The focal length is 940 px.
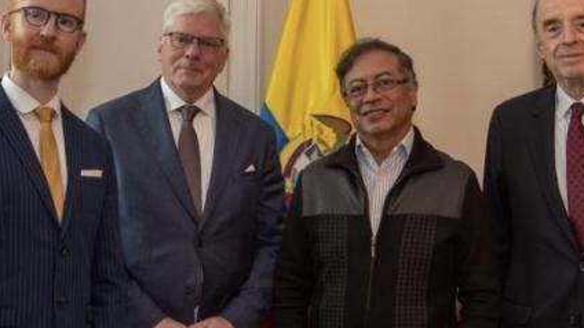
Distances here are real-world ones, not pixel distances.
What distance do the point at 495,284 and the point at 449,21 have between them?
147cm

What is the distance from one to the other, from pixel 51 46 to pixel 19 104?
5.3 inches

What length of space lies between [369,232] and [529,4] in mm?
1576

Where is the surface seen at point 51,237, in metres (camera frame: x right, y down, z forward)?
(-0.47, 0.14, 1.86)

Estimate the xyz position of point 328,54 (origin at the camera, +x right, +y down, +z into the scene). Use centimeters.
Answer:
(12, -37, 319)

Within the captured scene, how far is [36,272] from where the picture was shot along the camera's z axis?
6.04 feet

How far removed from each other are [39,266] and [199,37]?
80 cm

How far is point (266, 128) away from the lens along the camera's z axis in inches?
101

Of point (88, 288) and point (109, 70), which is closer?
point (88, 288)

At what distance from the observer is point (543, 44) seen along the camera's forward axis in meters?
2.35

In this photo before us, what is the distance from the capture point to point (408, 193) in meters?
2.20

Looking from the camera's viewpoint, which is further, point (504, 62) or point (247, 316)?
point (504, 62)

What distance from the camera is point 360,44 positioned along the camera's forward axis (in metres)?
2.34

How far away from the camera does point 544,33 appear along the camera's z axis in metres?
2.33

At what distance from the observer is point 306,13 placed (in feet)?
10.8

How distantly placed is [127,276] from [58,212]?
0.35m

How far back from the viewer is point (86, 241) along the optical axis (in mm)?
1954

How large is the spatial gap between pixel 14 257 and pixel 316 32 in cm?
171

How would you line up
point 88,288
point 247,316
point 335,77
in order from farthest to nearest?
point 335,77, point 247,316, point 88,288

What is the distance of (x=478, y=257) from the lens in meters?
2.21

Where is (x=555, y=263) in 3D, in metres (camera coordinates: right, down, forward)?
(0.61, 0.23, 2.20)

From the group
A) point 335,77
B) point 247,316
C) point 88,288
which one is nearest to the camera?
point 88,288

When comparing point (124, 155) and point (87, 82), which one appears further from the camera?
point (87, 82)
